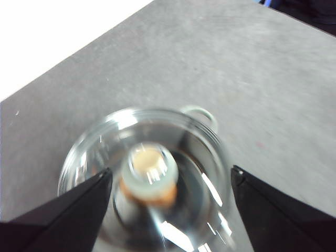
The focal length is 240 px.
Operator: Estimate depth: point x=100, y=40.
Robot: Roughly 675 mm.
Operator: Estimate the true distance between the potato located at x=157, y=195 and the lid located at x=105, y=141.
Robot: Roughly 126 mm.
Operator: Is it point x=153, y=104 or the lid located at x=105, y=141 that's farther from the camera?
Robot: Point x=153, y=104.
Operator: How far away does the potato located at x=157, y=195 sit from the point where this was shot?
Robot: Roughly 291 mm.
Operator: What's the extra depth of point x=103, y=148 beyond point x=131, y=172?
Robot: Roughly 84 mm.
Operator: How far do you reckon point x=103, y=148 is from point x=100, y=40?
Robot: Roughly 428 mm.
